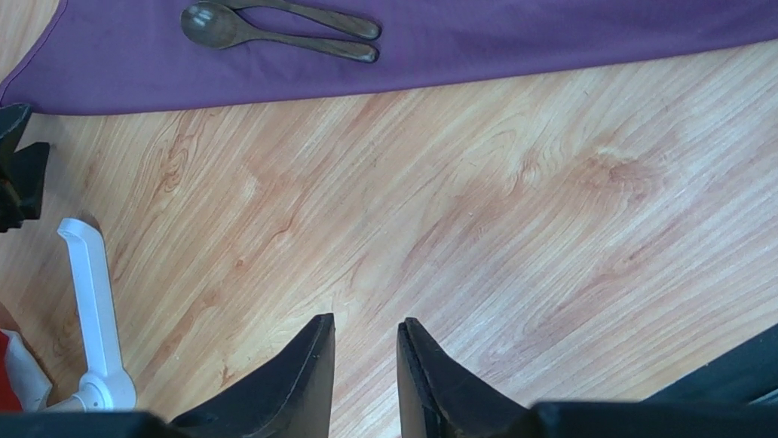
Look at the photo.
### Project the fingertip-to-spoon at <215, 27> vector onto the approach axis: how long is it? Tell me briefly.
The spoon at <215, 27>: 27.6 cm.

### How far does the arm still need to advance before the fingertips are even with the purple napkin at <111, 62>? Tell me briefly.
Close to 32.4 cm.

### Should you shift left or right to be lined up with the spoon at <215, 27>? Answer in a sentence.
I'm going with left.

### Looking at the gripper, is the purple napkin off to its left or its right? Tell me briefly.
Left.

